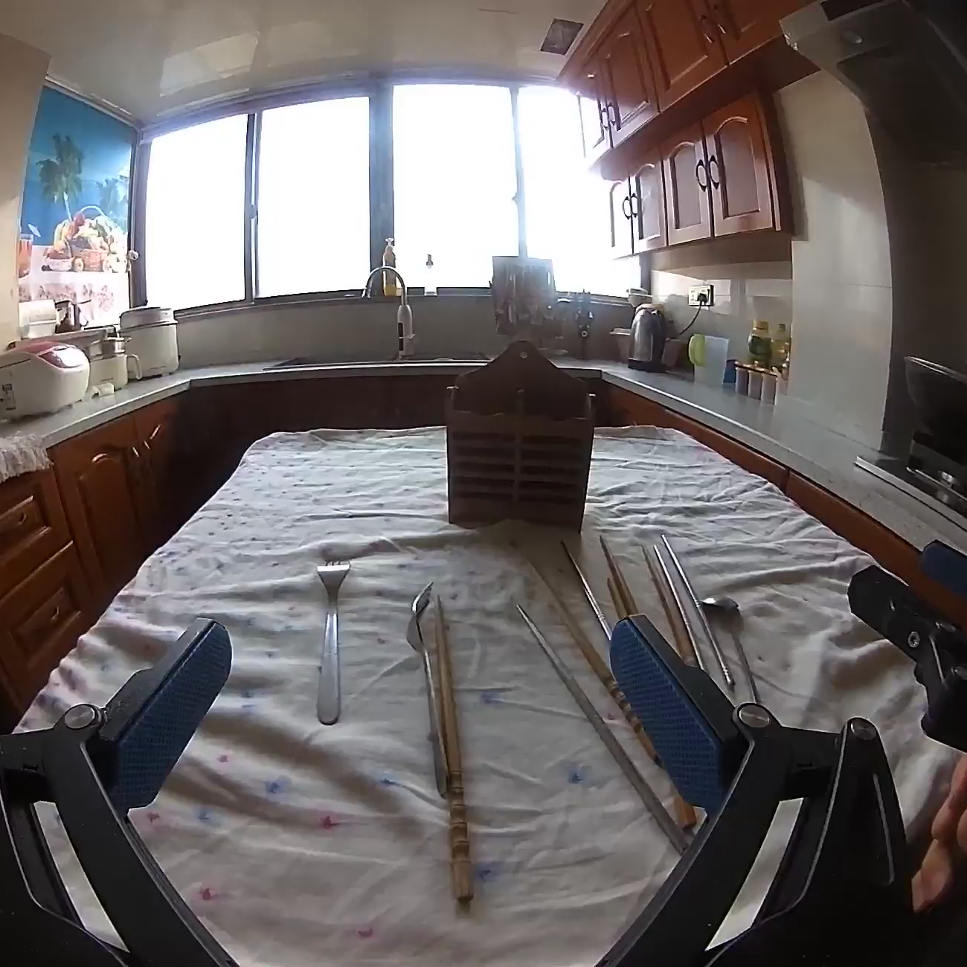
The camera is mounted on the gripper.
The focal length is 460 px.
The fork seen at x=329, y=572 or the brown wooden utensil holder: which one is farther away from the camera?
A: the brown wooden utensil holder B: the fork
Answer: A: the brown wooden utensil holder
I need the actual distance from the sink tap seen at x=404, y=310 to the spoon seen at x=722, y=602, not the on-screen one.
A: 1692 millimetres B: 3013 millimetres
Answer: A: 1692 millimetres
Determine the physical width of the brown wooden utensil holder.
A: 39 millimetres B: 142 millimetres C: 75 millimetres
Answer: B: 142 millimetres
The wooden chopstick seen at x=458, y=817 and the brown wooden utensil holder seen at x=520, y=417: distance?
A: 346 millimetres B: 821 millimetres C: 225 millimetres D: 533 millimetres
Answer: A: 346 millimetres
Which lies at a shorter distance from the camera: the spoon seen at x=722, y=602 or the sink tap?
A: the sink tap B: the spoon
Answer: B: the spoon
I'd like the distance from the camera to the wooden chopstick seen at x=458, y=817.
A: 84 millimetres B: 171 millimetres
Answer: B: 171 millimetres
